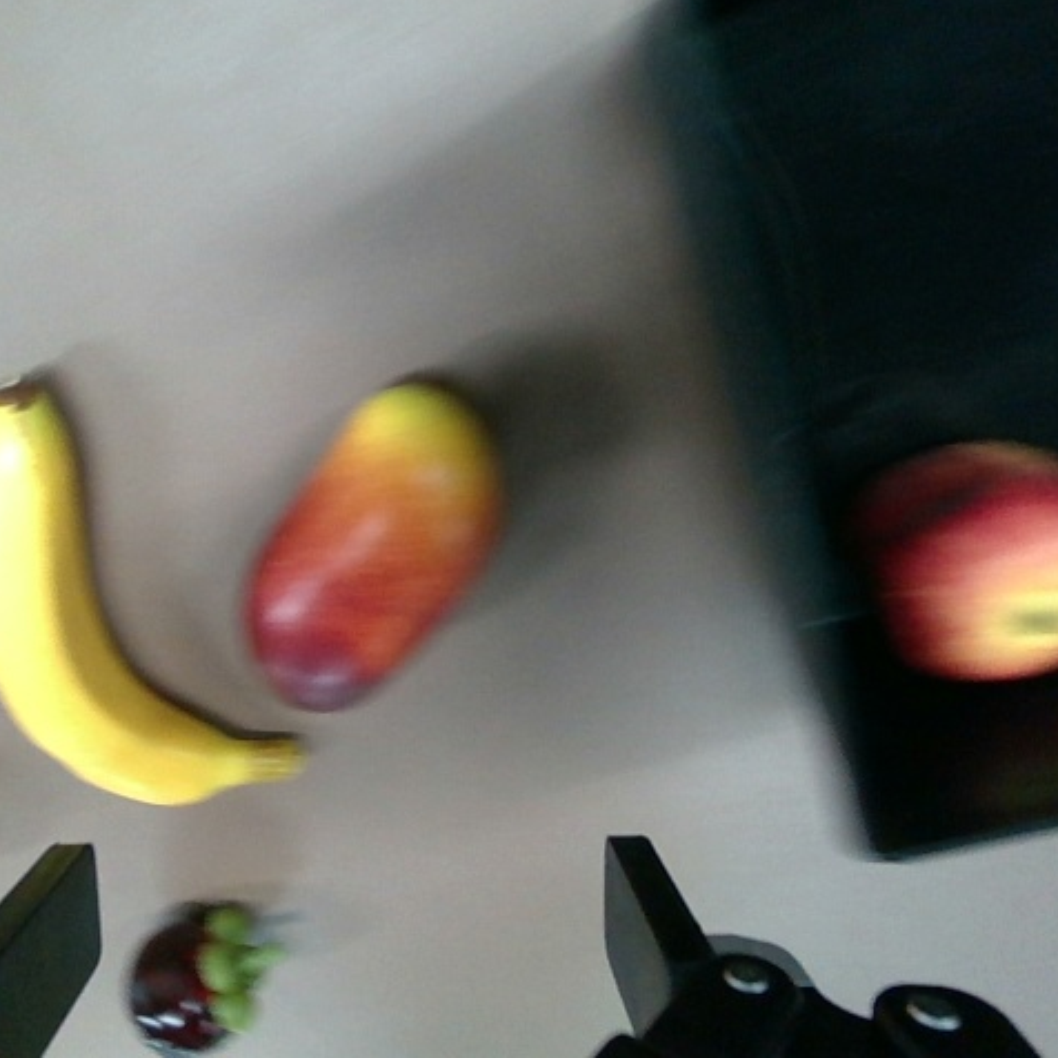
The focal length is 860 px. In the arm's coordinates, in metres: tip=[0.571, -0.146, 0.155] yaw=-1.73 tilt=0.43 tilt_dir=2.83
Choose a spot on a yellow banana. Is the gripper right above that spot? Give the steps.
Yellow banana: at (61, 612)
Spot straight below the gripper: (401, 563)
Offset right in the image ≈ -0.126 m
Offset up in the image ≈ -0.041 m
Image right, in the arm's axes = (cos(yaw), sin(yaw)) = (cos(-1.73), sin(-1.73)) = (-0.159, -0.987)
Image up, in the arm's axes = (-sin(yaw), cos(yaw)) = (0.987, -0.159)
Move = offset right × image right + offset up × image up = -0.126 × (-0.159, -0.987) + (-0.041) × (0.987, -0.159) = (-0.020, 0.131) m
Target = tip + move = (0.571, -0.146) + (-0.020, 0.131) = (0.551, -0.015) m
Distance to move = √((-0.020)² + 0.131²) = 0.133 m
Lined up (within 0.02 m)? 0.133 ≥ 0.02, so no
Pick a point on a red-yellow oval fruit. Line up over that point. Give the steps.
Red-yellow oval fruit: at (372, 550)
Spot straight below the gripper: (401, 563)
Offset right in the image ≈ -0.009 m
Offset up in the image ≈ 0.005 m
Image right, in the arm's axes = (cos(yaw), sin(yaw)) = (cos(-1.73), sin(-1.73)) = (-0.159, -0.987)
Image up, in the arm's axes = (-sin(yaw), cos(yaw)) = (0.987, -0.159)
Move = offset right × image right + offset up × image up = -0.009 × (-0.159, -0.987) + 0.005 × (0.987, -0.159) = (0.006, 0.008) m
Target = tip + move = (0.571, -0.146) + (0.006, 0.008) = (0.577, -0.138) m
Distance to move = √(0.006² + 0.008²) = 0.010 m
Lined up before moving (within 0.02 m)? 0.010 < 0.02, so yes
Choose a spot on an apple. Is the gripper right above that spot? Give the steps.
Apple: at (996, 559)
Spot straight below the gripper: (401, 563)
Offset right in the image ≈ 0.169 m
Offset up in the image ≈ 0.008 m
Image right, in the arm's axes = (cos(yaw), sin(yaw)) = (cos(-1.73), sin(-1.73)) = (-0.159, -0.987)
Image up, in the arm's axes = (-sin(yaw), cos(yaw)) = (0.987, -0.159)
Move = offset right × image right + offset up × image up = 0.169 × (-0.159, -0.987) + 0.008 × (0.987, -0.159) = (-0.019, -0.168) m
Target = tip + move = (0.571, -0.146) + (-0.019, -0.168) = (0.552, -0.314) m
Distance to move = √((-0.019)² + (-0.168)²) = 0.169 m
Lined up (within 0.02 m)? 0.169 ≥ 0.02, so no
